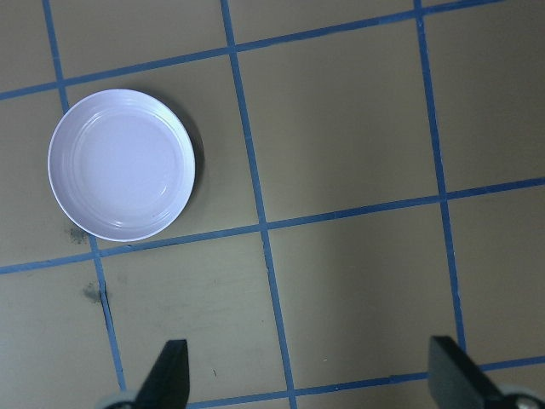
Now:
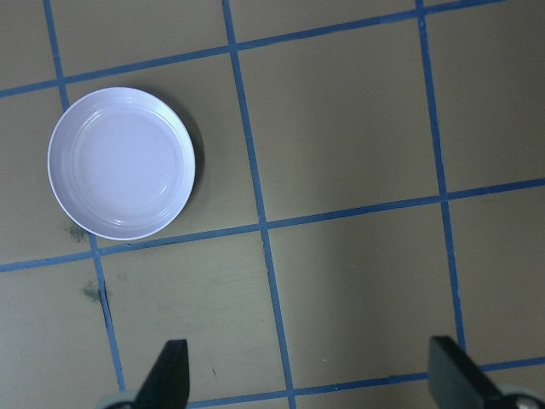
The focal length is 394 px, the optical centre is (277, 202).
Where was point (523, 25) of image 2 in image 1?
[521, 26]
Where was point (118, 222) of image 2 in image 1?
[118, 224]
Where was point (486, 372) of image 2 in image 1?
[486, 372]
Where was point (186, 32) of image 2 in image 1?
[186, 34]
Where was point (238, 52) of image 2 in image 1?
[237, 53]
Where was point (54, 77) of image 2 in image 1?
[54, 80]
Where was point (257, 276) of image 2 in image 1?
[257, 277]
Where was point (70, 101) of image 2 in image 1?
[70, 103]
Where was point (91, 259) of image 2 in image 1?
[92, 261]
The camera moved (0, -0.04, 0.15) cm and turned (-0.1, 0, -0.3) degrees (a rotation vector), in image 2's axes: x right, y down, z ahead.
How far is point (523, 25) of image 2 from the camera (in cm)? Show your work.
In image 1: (521, 26)
Lens distortion: small
With the camera's turn undone = (521, 26) rotated by (0.1, 0, 0.3) degrees = (522, 26)
Shift in x = 522 − 523 = -1 px, too small to triangulate
Depth ≈ 49.1 cm
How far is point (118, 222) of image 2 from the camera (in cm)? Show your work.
In image 1: (118, 224)
Lens distortion: small
With the camera's turn undone = (118, 224) rotated by (0.1, 0, 0.3) degrees = (118, 222)
Shift in x = 118 − 118 = 0 px, too small to triangulate
Depth ≈ 53.7 cm
